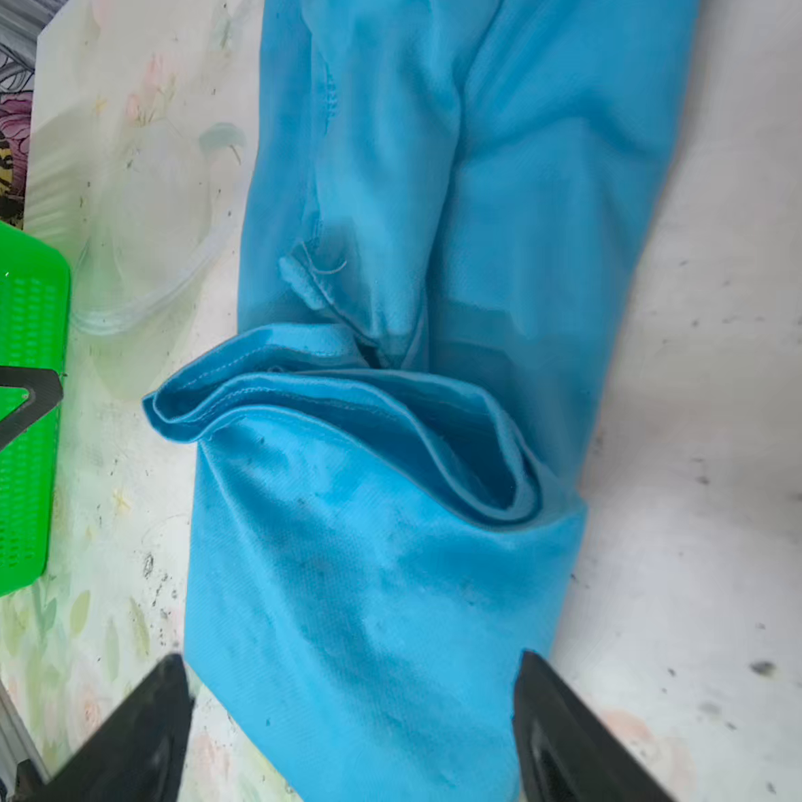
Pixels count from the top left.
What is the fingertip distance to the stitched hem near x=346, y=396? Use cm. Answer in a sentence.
The gap between the jaw tips and the stitched hem near x=346, y=396 is about 8.2 centimetres.
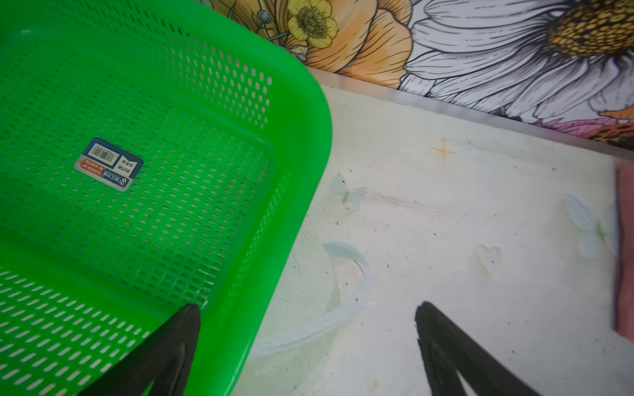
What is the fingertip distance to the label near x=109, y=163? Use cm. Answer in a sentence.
The gap between the jaw tips and the label near x=109, y=163 is about 25.5 centimetres.
